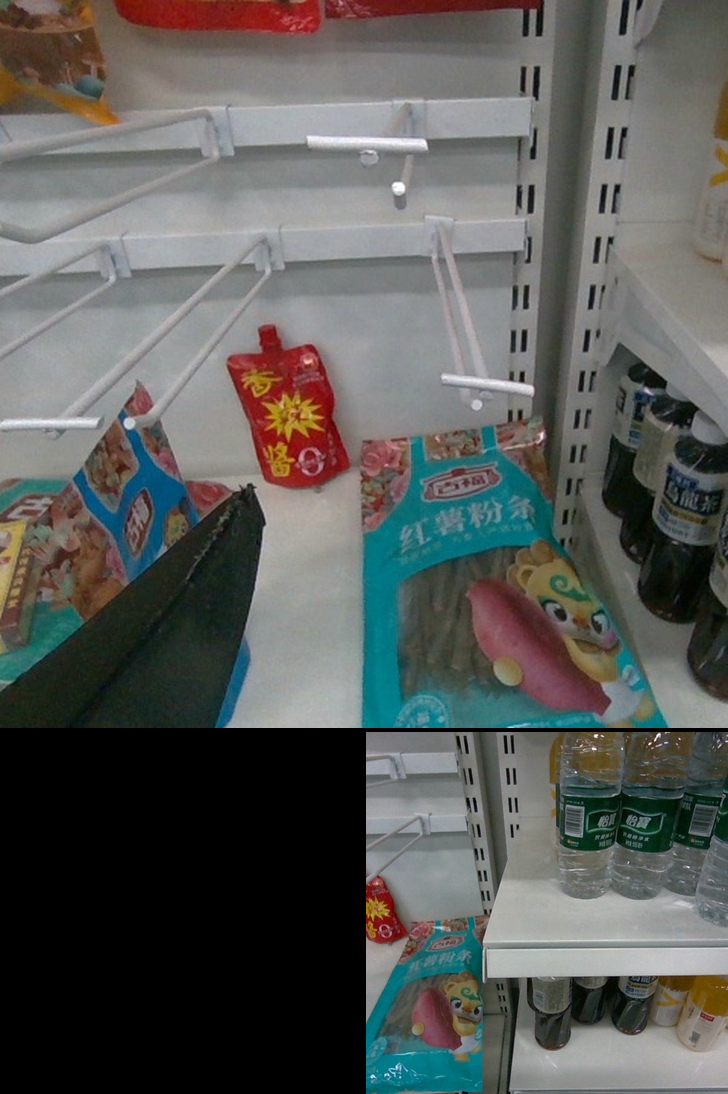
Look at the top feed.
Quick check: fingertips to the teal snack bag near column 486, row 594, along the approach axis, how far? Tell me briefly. 0.244 m.
